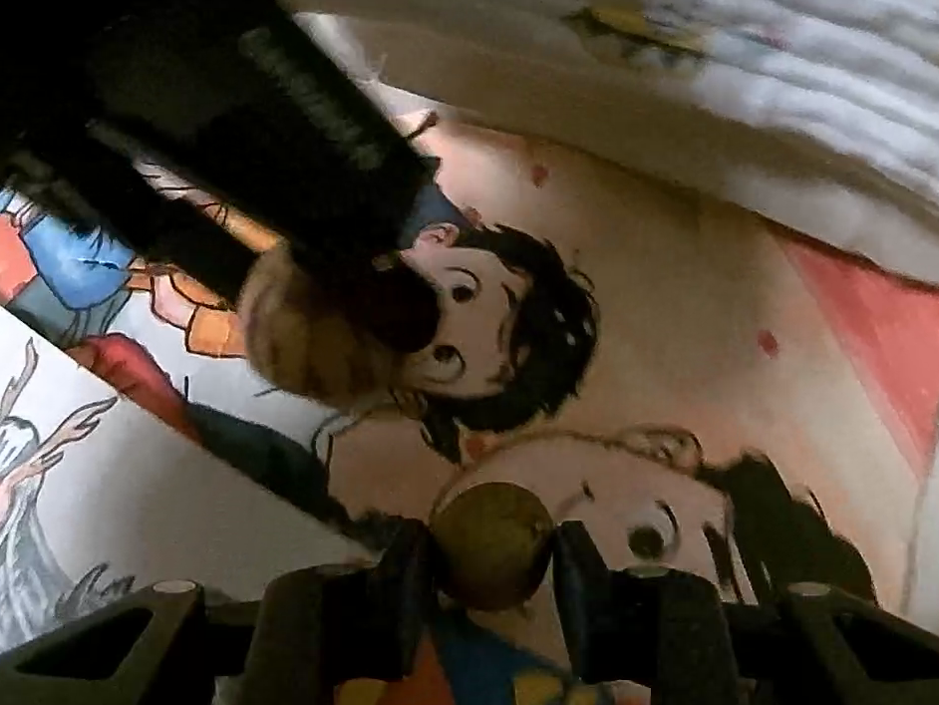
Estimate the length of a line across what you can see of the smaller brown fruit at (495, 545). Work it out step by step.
Actual size: about 2.1 cm
Edges: (442, 560), (554, 530)
Size in the image = sqrt((554 - 442)^2 + (560 - 530)^2) = 116 px
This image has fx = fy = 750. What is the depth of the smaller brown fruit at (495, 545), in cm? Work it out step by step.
Depth = focal length * actual size / size in the image = 750 * 2.1 / 116 = 13.6 cm
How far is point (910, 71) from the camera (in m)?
0.152
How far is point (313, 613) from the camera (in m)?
0.082
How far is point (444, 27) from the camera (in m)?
0.187
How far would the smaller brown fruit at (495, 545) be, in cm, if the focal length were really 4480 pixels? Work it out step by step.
Depth = focal length * actual size / size in the image = 4480 * 2.1 / 116 = 81.1 cm
